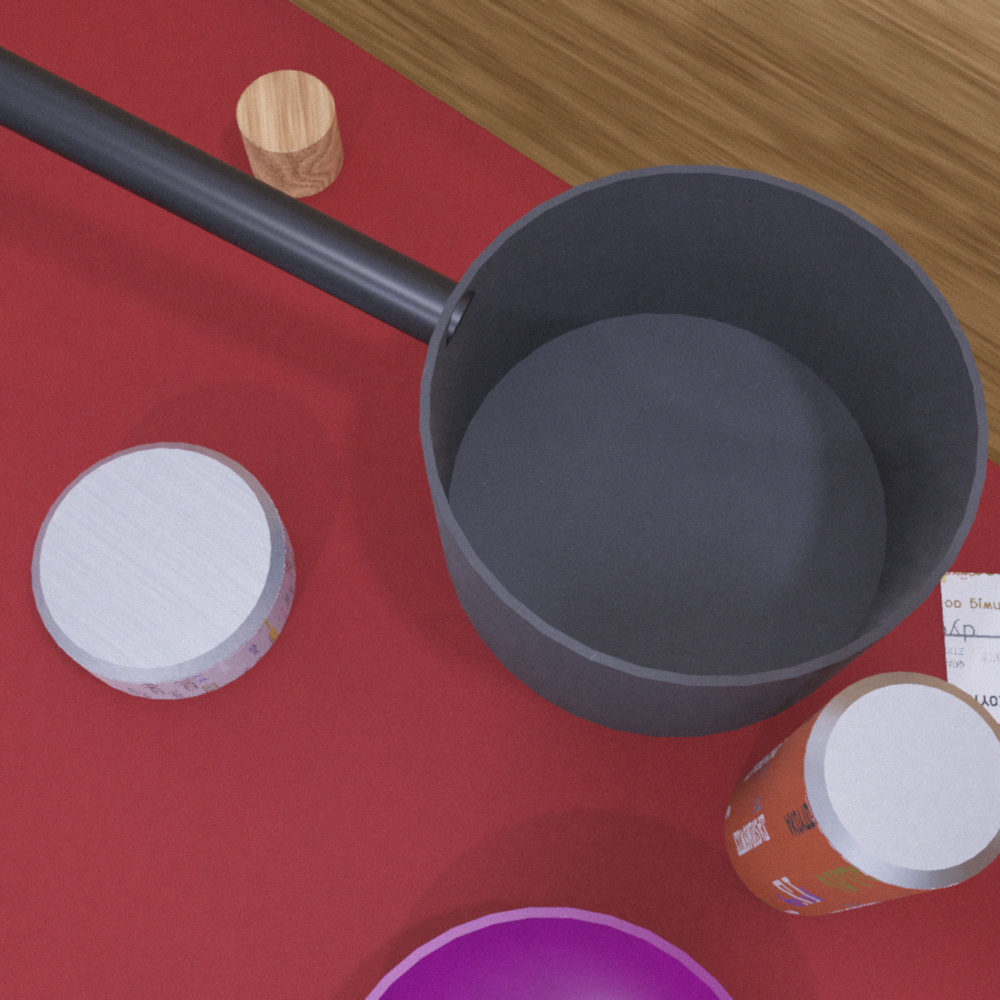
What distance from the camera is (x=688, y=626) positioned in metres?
0.475

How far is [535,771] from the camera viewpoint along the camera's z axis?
462mm

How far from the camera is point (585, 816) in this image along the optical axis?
0.457 meters

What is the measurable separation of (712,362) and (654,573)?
0.285 feet

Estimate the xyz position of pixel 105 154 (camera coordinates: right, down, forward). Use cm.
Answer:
(-12.1, -10.6, 41.4)

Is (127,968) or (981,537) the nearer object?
(127,968)

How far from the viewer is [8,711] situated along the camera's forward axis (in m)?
0.469

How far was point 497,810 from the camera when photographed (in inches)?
18.00

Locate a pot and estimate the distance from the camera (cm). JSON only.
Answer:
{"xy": [638, 415], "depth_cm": 50.2}

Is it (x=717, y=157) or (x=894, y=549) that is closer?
(x=894, y=549)

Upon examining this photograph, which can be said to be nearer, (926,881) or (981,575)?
(926,881)

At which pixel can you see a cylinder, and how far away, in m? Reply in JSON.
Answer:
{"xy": [291, 132], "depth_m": 0.511}

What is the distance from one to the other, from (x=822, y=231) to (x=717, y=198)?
36 millimetres

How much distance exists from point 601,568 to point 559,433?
5.4 cm

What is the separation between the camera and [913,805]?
0.326 metres

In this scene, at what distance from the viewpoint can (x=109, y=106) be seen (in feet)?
1.368

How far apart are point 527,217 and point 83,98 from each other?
0.464ft

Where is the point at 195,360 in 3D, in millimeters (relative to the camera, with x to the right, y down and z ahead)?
(-116, -53, 515)

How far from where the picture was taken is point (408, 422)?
0.506 m
